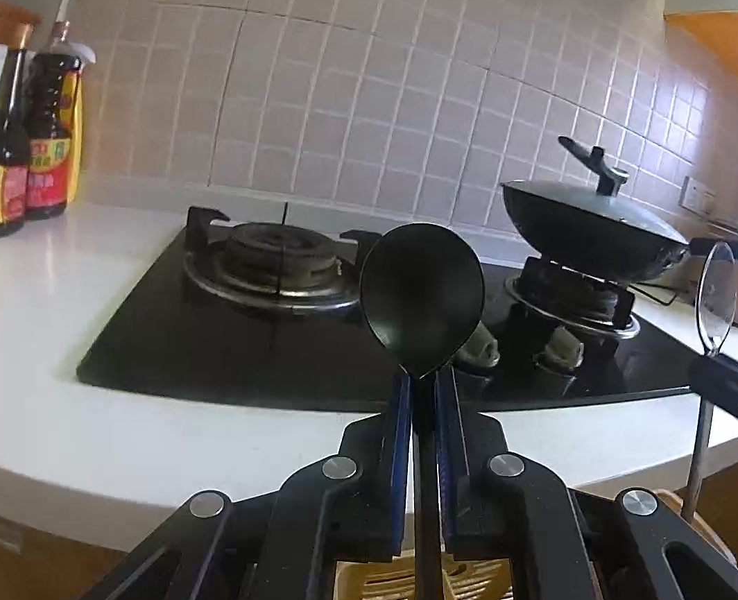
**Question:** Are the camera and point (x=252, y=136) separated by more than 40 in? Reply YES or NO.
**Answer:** NO

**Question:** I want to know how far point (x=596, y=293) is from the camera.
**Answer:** The camera is 0.54 m from point (x=596, y=293).

